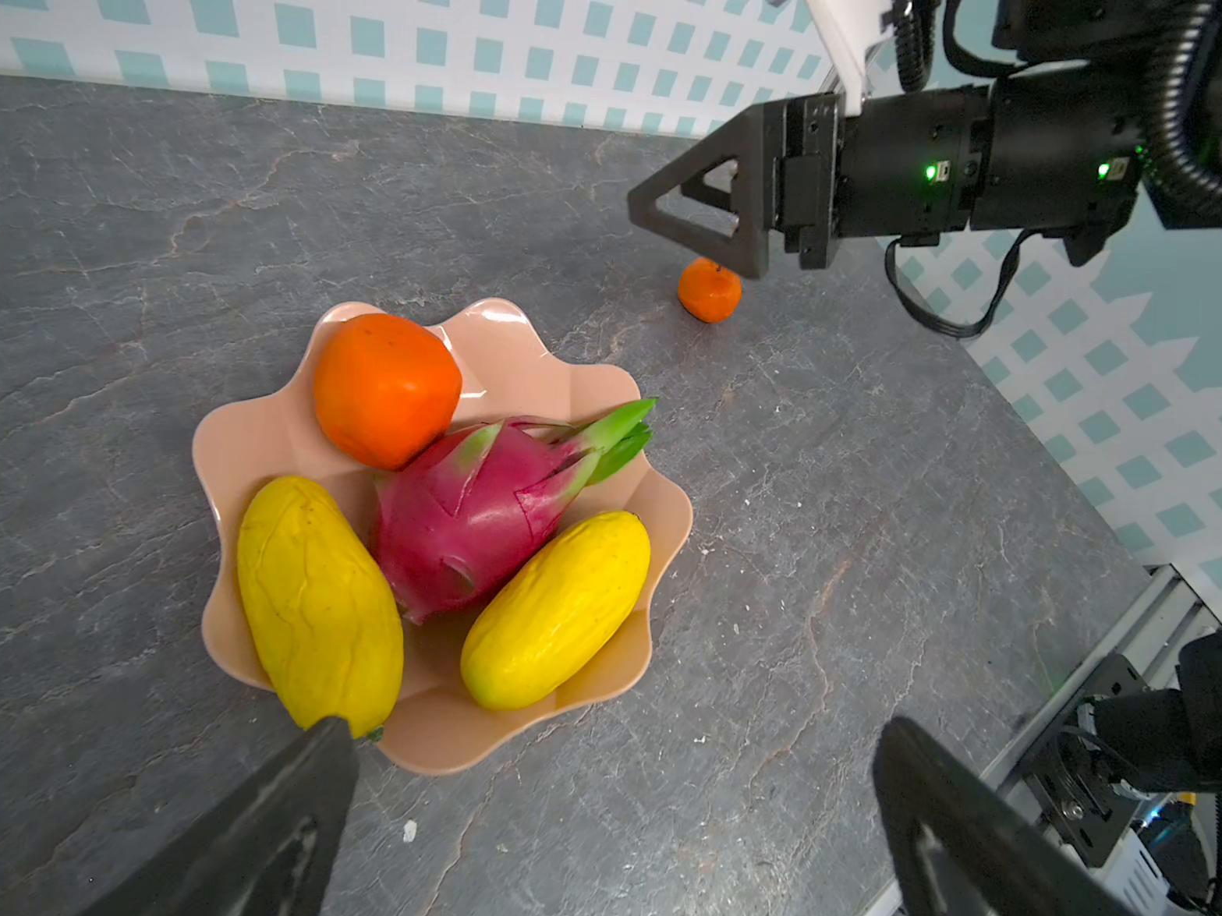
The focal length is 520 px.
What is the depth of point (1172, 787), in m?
0.37
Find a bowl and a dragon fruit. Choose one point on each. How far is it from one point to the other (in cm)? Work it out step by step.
Bowl: pixel (256, 440), depth ≈ 26.3 cm
Dragon fruit: pixel (475, 501), depth ≈ 24.9 cm
Difference across the image ≈ 11.7 cm
Depth difference = 26.3 − 24.9 = 1.4 cm
Total distance = √(difference across the image² + depth difference²) = √(11.7² + 1.4²) = 11.8 cm
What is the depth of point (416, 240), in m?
0.44
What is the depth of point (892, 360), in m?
0.61
